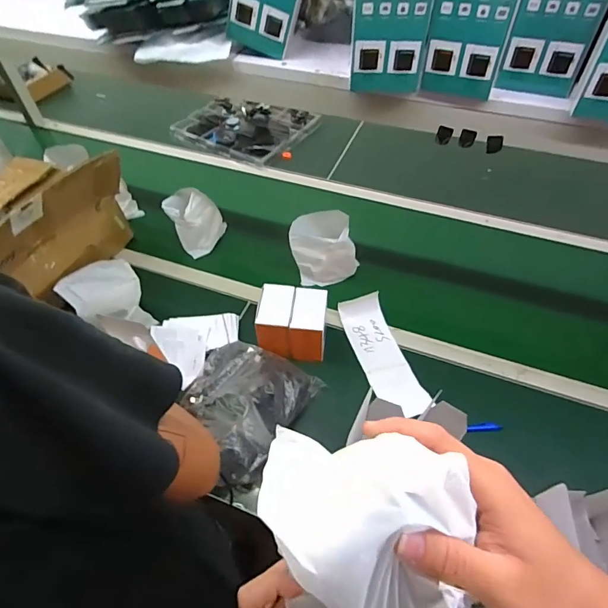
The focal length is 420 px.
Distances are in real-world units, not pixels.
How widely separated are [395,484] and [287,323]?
0.563 meters

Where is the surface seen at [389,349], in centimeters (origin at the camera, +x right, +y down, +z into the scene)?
(17.6, 9.4, 87.5)

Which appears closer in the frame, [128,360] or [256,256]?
[128,360]

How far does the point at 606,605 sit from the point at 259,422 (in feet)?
1.777

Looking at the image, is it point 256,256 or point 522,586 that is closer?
point 522,586

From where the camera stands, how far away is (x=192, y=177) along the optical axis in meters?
1.163

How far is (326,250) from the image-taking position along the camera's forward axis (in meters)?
0.927

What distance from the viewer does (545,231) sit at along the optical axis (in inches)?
42.65

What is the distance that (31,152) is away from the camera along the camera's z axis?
5.064 feet

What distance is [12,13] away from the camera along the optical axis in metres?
0.815

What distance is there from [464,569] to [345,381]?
0.617 metres

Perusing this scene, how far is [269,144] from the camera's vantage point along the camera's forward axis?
1.312 m

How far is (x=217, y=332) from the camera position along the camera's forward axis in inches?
34.35

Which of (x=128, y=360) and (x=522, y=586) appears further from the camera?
(x=128, y=360)

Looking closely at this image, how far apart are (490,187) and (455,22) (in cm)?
92.2

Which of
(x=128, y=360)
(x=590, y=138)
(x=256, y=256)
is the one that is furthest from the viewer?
(x=256, y=256)

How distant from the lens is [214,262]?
50.88 inches

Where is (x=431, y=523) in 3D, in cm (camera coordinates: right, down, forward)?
(6.7, 11.6, 22.4)

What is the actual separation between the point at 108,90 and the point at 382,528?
5.584ft

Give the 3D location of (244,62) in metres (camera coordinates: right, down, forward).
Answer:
(-0.083, -0.341, 0.597)

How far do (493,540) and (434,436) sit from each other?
0.061m

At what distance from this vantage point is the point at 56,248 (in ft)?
2.837

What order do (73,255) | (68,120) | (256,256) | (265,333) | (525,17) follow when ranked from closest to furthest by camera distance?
(525,17) < (265,333) < (73,255) < (256,256) < (68,120)
